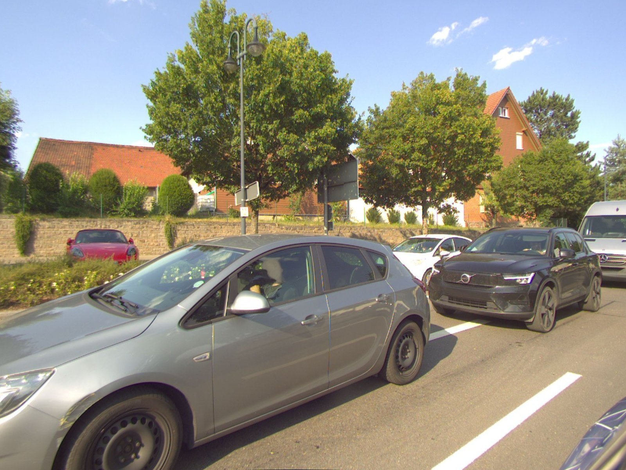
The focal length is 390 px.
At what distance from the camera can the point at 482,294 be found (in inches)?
243

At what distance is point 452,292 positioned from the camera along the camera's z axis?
21.5ft

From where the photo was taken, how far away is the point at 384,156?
20421 millimetres

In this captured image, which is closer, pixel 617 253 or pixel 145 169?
pixel 617 253

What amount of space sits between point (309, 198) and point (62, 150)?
26.6 metres

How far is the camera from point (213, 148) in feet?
40.7

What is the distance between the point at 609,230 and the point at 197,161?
13909mm

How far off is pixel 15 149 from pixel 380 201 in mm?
18914

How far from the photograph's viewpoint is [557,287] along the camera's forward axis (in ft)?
21.1

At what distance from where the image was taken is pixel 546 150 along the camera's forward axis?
2369 centimetres

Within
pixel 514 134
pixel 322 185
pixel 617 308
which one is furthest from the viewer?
pixel 514 134

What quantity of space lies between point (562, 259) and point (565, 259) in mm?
47

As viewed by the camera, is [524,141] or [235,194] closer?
[235,194]

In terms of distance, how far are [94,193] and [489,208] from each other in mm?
31032

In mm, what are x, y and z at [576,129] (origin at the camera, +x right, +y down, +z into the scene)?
(26134, -10099, 39689)

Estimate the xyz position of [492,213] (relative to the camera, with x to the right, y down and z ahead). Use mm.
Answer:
(16354, -1881, 36302)

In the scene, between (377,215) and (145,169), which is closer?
(377,215)

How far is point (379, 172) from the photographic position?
1795 centimetres

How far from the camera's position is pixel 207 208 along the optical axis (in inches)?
1004

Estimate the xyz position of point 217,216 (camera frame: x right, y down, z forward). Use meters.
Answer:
(-6.10, -1.16, 24.53)

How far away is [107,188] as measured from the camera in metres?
20.6

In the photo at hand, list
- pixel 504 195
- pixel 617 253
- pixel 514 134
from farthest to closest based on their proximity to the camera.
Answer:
pixel 514 134, pixel 504 195, pixel 617 253

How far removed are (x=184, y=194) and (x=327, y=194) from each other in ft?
34.7
